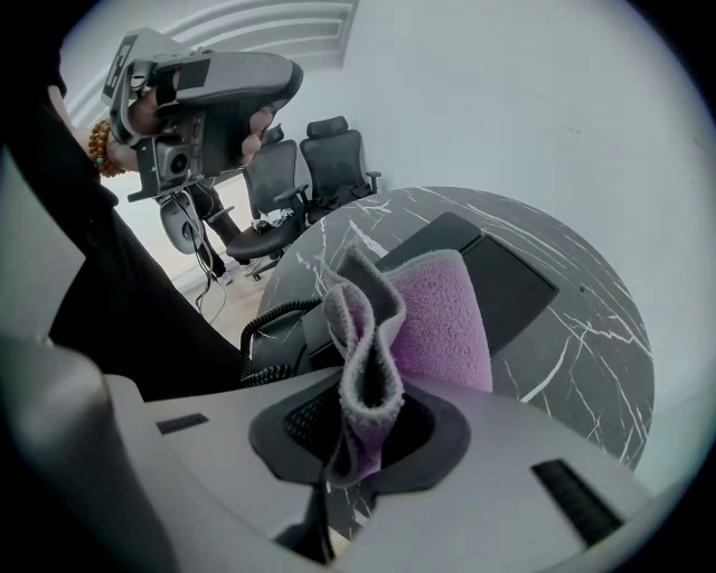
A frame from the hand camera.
Operator: Estimate the real-world distance between the spot at (403,254) and the spot at (314,174). Measure in centimeters. Just the number.
Robot: 149.2
Operator: camera to the spot at (399,152) distance pls
Measure in centimeters. Just the number.
Robot: 90.2
Operator: Which is closer: the spot at (264,344), the spot at (314,174)?
Robot: spot at (264,344)
Operator: Let me check the distance from the spot at (264,344) to the spot at (319,140). Measure in centimeters. Just the number.
Robot: 160.8
Operator: The spot at (403,254) or the spot at (238,311), which one's closer?
Robot: spot at (403,254)
Operator: Give me the range from the camera to the spot at (260,266). Measure in centimeters. Just the number.
Robot: 140.1
Operator: distance camera the spot at (319,140)
Measure in centimeters. Just the number.
Robot: 113.2
